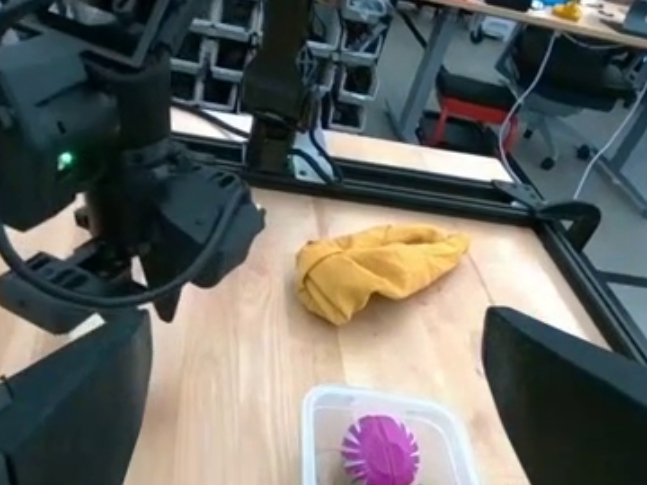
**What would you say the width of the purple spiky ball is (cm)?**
5.4

